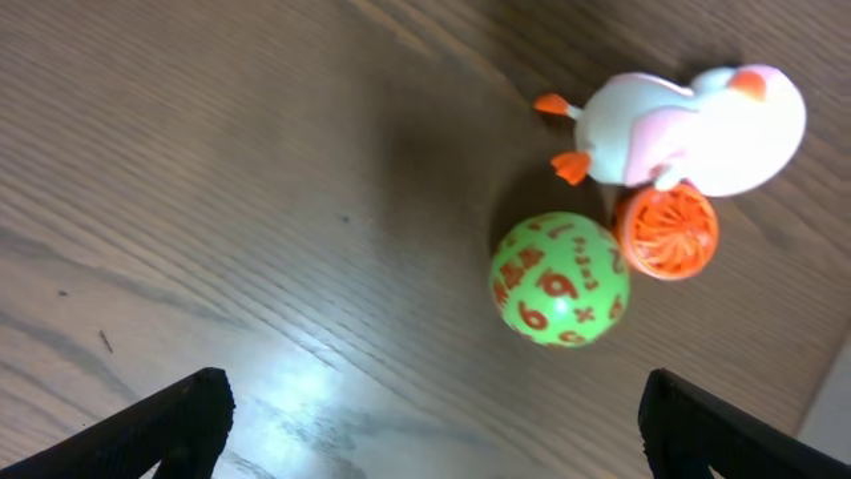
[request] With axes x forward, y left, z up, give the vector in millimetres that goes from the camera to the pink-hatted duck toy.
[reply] (207, -137, 51)
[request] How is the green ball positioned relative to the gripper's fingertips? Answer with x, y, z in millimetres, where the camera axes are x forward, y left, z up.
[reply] (91, -58, 20)
